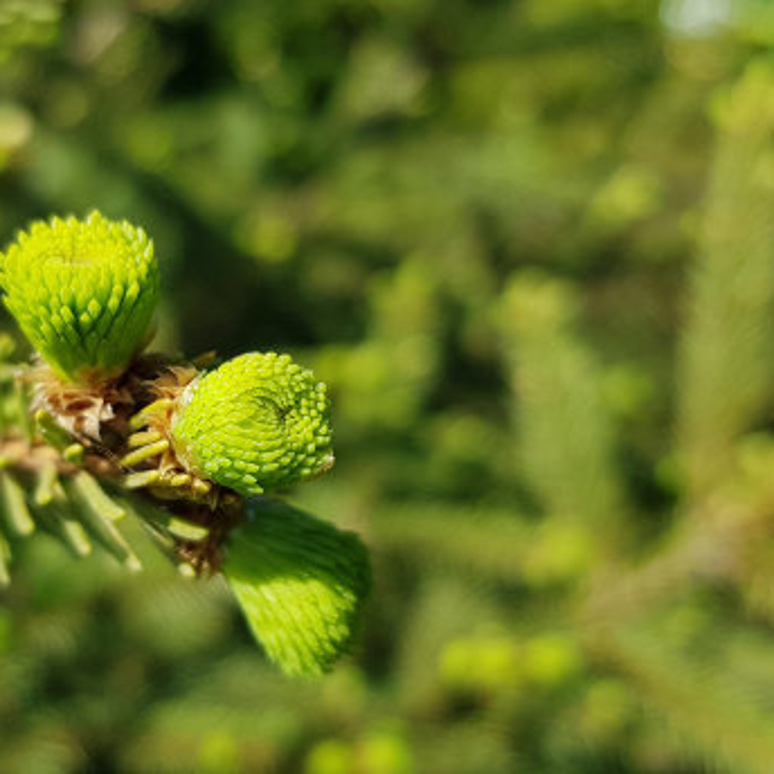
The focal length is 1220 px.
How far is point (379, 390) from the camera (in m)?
0.312
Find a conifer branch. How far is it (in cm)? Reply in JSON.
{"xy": [736, 275], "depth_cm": 27.8}
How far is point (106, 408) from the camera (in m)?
0.133
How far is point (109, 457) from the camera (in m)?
0.134
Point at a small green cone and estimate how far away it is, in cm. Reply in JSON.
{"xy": [298, 586], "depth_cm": 13.4}
